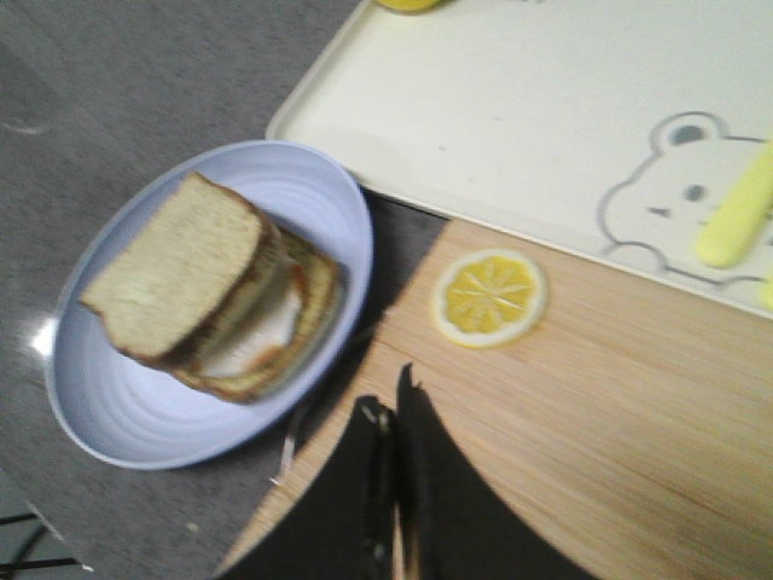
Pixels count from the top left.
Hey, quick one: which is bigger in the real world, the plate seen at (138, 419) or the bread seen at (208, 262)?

plate

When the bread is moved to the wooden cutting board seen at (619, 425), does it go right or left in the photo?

right

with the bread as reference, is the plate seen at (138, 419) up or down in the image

down

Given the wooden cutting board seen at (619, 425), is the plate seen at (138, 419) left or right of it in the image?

left

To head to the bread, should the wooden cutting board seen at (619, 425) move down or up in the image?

up

